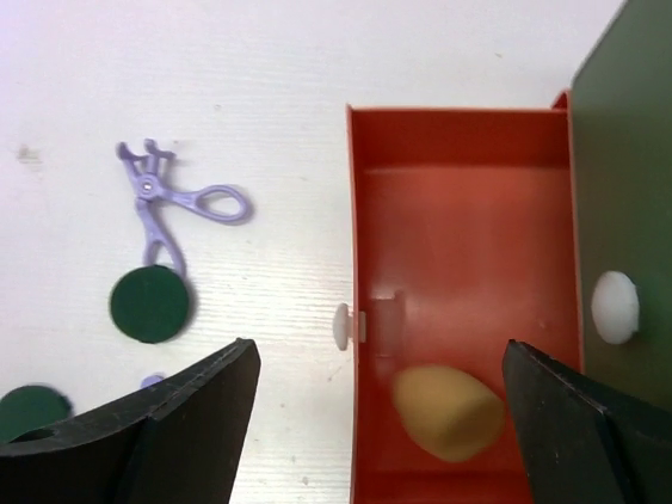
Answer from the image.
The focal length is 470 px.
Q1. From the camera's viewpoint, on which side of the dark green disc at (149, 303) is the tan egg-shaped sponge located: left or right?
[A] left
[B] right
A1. [B]

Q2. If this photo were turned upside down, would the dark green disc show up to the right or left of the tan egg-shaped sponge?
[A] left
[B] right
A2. [B]

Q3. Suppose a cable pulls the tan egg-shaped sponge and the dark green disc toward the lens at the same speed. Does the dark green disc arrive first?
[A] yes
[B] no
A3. [B]

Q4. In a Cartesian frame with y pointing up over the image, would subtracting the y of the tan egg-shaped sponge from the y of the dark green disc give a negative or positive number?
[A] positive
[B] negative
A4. [A]

